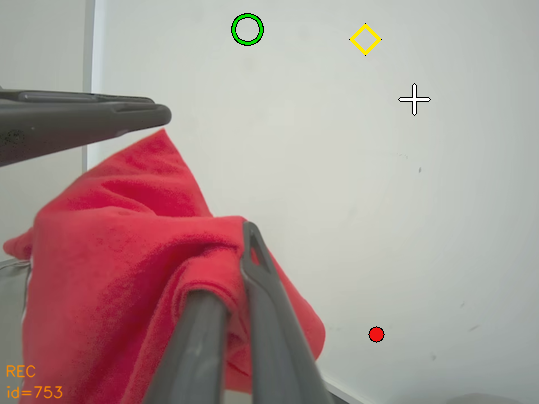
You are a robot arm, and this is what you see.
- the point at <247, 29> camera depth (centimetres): 61.1
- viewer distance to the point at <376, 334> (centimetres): 57.2
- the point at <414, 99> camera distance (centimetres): 49.8
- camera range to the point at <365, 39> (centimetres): 51.6
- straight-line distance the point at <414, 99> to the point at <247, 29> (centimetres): 37.8
